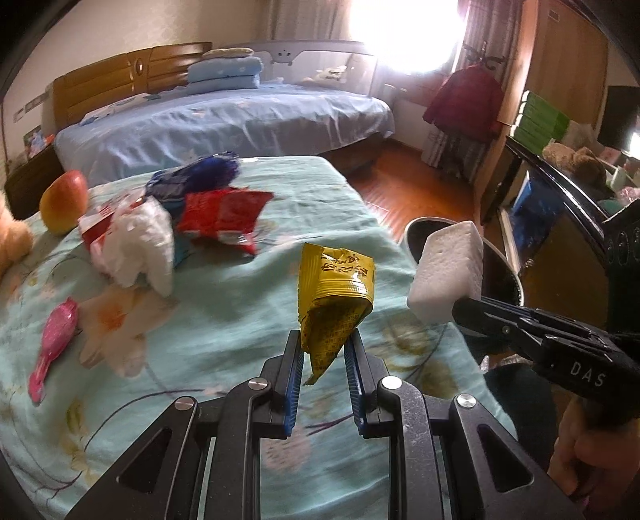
From the viewpoint of this photo, the spot at pixel (153, 393) is 0.119 m away.
Of the spot at pixel (306, 218) and the spot at pixel (330, 294), the one nearer the lens is the spot at pixel (330, 294).
The real-world distance between the spot at pixel (306, 218) and the spot at pixel (153, 393) is approximately 0.223 m.
The straight-line distance between the spot at pixel (311, 353) and the spot at pixel (330, 294) is 0.028 m.
